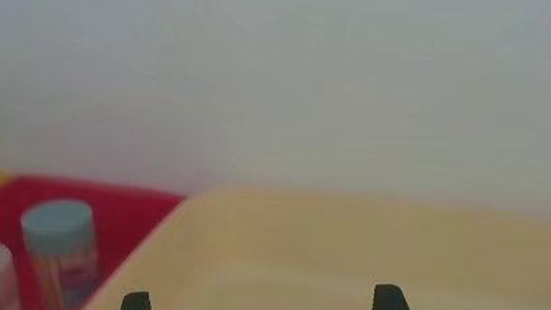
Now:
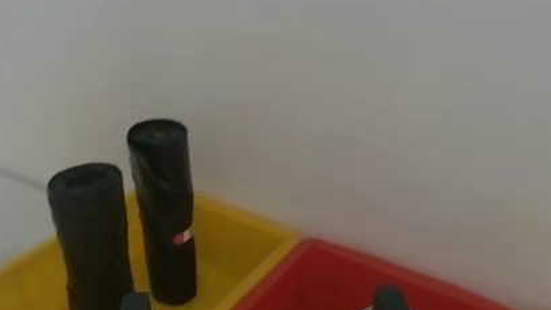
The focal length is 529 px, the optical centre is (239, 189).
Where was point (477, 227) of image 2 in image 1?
[147, 133]
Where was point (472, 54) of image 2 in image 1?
out of view
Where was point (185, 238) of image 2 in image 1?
out of view
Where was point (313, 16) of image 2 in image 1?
out of view
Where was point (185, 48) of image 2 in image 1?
out of view
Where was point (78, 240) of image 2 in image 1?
out of view
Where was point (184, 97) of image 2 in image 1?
out of view
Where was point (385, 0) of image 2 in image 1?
out of view
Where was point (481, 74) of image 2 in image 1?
out of view
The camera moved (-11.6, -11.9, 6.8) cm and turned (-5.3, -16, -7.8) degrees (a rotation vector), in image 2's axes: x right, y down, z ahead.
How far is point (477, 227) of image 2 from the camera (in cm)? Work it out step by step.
In image 1: (147, 133)
Lens distortion: small
With the camera's turn undone = (147, 133) rotated by (5.3, 16, 7.8) degrees = (307, 81)
Disparity in x = 307 − 477 = -170 px
Pixels from centre = 307 − 239 = 68 px
Depth = (focal length × move right − pixels from centre × move ahead) / disparity = (529 × (-11.6) − 68 × 6.8) / (-170) = (-6136.4 − 462.4) / (-170) = -6598.8 / (-170) = 38.8 cm
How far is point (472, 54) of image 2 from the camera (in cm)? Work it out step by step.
In image 1: out of view, so can't triangulate
Depth by eye ≈ 33.2 cm
